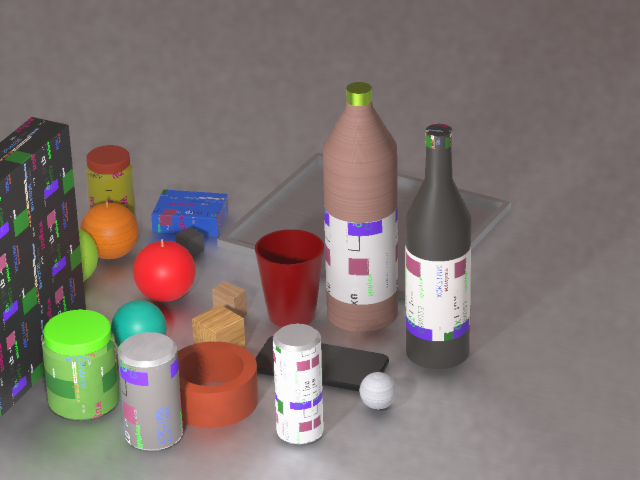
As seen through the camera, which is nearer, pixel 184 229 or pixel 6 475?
pixel 6 475

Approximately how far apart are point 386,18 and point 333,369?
975 mm

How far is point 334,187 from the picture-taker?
2545 millimetres

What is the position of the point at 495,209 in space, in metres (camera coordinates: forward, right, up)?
(2.873, 0.233, 0.040)

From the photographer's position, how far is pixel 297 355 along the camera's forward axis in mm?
2375

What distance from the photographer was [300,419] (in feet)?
7.940

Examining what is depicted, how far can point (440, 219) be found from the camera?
2.466m

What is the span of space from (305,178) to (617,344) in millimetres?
559

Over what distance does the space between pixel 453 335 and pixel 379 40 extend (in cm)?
88.6

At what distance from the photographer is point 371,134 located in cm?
251.6

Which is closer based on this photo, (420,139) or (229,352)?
(229,352)

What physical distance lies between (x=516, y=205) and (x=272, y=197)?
12.83 inches

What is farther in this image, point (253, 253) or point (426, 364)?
point (253, 253)

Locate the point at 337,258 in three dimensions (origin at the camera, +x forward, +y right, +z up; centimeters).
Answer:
(259.4, 2.1, -2.2)

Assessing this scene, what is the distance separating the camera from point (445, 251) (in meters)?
2.480

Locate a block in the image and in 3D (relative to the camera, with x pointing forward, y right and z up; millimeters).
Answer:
(219,327), at (2570, -119, -104)

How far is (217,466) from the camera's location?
2413 mm

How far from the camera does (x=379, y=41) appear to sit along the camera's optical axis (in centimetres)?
331.9
